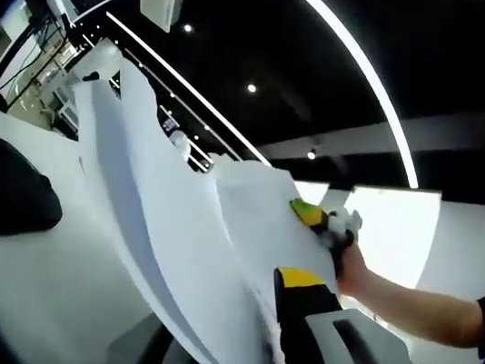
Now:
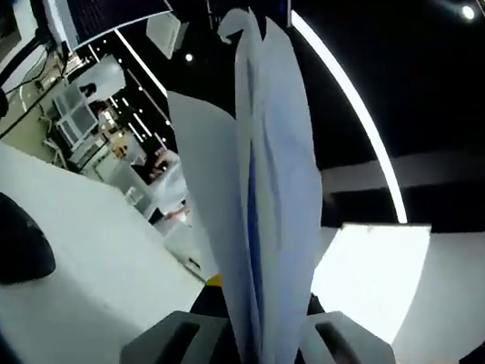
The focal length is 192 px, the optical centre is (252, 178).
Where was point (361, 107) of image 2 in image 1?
[367, 66]
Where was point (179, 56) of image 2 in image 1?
[177, 28]
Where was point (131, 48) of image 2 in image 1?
[126, 28]
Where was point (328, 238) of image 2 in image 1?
[340, 200]
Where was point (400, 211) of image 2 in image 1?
[411, 176]
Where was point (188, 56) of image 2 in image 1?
[187, 27]
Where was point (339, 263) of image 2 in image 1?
hidden
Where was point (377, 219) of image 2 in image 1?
[388, 183]
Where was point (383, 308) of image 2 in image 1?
[395, 273]
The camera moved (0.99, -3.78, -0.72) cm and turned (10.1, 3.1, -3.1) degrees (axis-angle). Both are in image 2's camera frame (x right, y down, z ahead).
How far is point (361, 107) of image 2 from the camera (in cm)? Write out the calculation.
Match in image 1: (367, 66)
Lens distortion: too large to triangulate
Estimated depth: about 150.7 cm
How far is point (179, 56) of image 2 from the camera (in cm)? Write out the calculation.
Match in image 1: (177, 28)
Lens distortion: too large to triangulate
Estimated depth: about 289.2 cm
